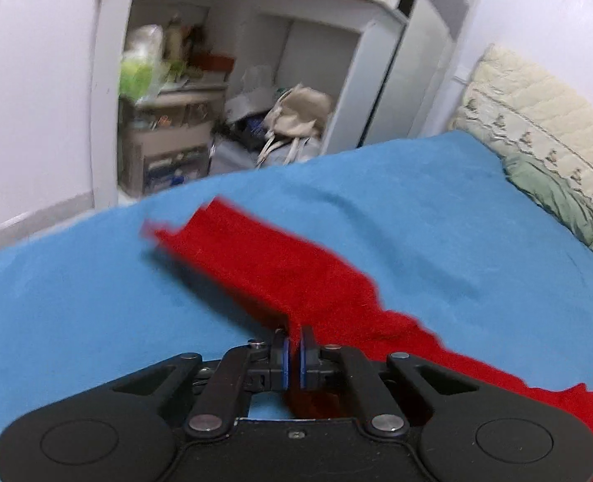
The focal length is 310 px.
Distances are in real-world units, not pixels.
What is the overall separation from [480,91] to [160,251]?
57.85 inches

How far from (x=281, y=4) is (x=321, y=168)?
0.556 metres

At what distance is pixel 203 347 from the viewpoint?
14.9 centimetres

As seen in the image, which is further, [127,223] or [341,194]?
[341,194]

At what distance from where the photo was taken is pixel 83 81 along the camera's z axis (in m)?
0.501

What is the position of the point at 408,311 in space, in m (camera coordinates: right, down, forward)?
(0.084, 0.052, 0.213)

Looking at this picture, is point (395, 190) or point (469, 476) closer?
point (469, 476)

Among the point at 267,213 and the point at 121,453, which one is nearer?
the point at 121,453

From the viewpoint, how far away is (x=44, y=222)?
0.618 metres

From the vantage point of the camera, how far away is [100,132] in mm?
571

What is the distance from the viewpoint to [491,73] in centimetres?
102.0

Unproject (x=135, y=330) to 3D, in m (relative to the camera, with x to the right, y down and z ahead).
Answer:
(-0.088, 0.047, 0.143)

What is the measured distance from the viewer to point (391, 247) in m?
0.255

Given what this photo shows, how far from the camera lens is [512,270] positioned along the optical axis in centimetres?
32.7

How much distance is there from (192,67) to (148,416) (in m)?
0.843

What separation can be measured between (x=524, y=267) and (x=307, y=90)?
1.902 ft

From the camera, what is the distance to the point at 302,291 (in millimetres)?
163

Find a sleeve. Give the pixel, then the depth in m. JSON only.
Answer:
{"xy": [258, 261], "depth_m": 0.174}
